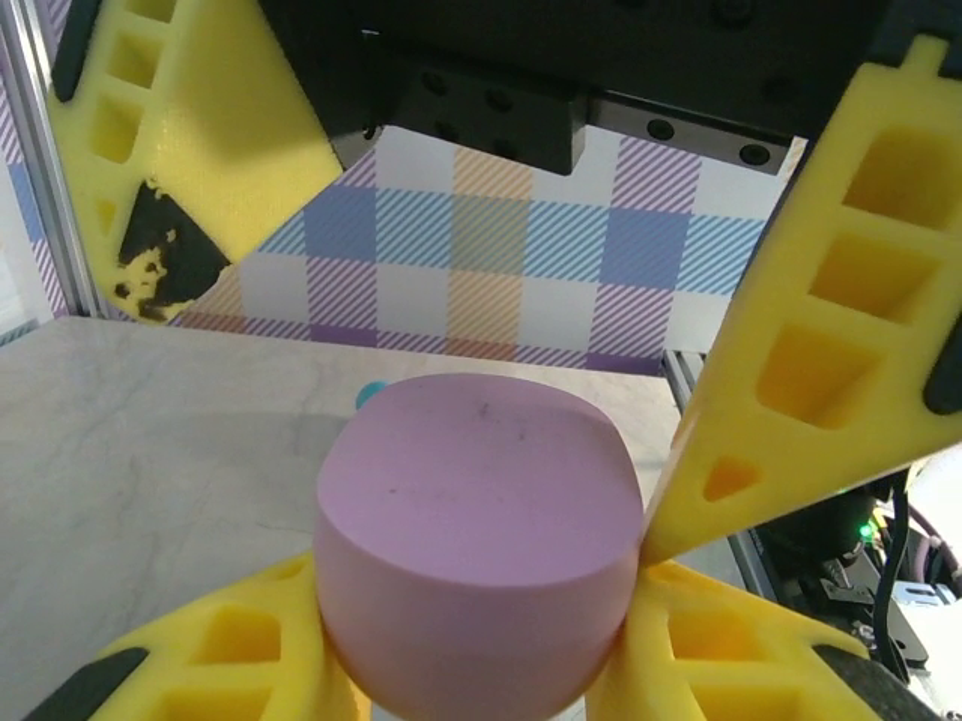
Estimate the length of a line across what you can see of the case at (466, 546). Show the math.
Actual span ≈ 3.6 cm
Edge pixels: (313, 546), (638, 546)
Span in pixels = 638 - 313 = 325 px
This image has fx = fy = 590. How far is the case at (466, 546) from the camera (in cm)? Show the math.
Depth = focal length * actual span / span in pixels = 590 * 3.6 / 325 = 6.5 cm
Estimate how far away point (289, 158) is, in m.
0.121
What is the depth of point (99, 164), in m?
0.095
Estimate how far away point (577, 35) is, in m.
0.105
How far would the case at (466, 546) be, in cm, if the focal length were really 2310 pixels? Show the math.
Depth = focal length * actual span / span in pixels = 2310 * 3.6 / 325 = 25.6 cm
